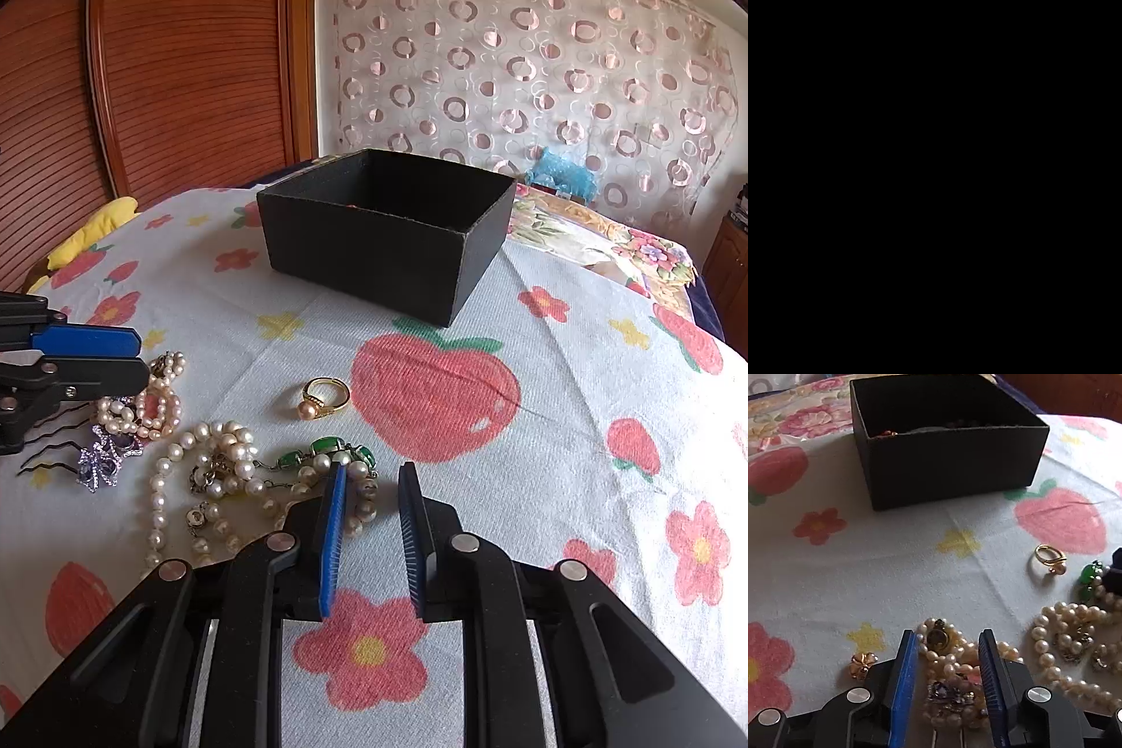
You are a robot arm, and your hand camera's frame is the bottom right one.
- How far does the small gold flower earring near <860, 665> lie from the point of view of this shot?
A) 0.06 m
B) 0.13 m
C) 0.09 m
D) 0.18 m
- B) 0.13 m
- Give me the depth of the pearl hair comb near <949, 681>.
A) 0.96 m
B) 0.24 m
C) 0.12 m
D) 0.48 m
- C) 0.12 m
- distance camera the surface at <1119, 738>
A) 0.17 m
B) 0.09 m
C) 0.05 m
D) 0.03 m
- C) 0.05 m
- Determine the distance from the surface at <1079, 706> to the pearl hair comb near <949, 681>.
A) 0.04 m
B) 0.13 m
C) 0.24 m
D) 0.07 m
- D) 0.07 m
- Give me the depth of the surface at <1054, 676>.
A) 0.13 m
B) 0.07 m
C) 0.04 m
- A) 0.13 m
